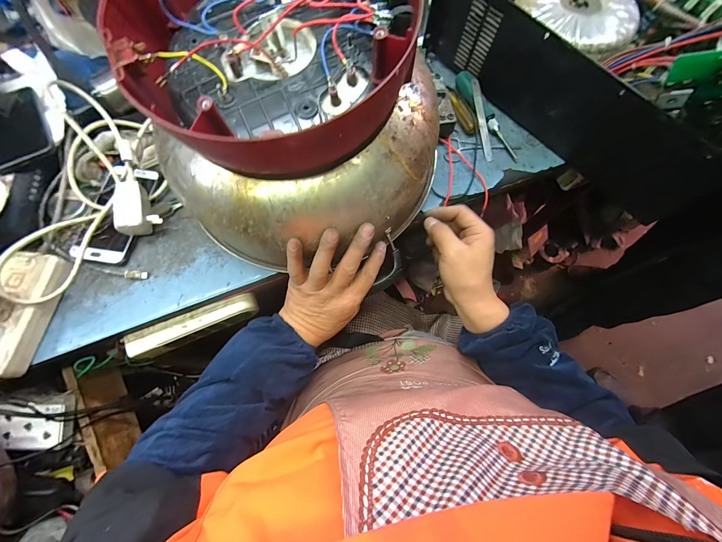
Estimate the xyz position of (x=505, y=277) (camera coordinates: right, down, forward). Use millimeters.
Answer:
(582, 25, 1233)

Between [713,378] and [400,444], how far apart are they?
1.60 m

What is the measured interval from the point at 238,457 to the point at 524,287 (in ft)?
4.10

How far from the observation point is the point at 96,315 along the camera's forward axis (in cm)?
40.2

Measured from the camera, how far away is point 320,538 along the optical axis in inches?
6.57

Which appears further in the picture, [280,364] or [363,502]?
[280,364]

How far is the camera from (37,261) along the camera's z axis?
391mm

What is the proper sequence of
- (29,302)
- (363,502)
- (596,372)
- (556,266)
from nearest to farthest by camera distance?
(363,502)
(29,302)
(596,372)
(556,266)

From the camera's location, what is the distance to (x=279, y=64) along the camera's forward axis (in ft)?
1.01

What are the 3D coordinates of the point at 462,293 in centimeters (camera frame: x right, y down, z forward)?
(12.6, 2.8, 38.3)

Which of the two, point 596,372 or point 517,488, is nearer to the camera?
point 517,488

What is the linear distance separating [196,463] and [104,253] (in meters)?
0.32

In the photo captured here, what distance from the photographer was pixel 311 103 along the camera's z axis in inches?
11.07

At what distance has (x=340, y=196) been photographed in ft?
1.04

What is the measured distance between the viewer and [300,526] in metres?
0.17

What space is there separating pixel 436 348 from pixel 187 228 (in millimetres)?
395

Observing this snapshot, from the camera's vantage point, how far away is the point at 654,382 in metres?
1.17

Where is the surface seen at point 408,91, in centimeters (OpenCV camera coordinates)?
(5.2, -19.4, 33.3)

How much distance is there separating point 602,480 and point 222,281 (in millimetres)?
423

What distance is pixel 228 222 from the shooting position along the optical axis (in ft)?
1.09

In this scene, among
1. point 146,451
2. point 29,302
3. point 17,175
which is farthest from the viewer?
point 17,175

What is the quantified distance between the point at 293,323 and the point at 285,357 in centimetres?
4.7

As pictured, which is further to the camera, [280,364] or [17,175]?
[17,175]
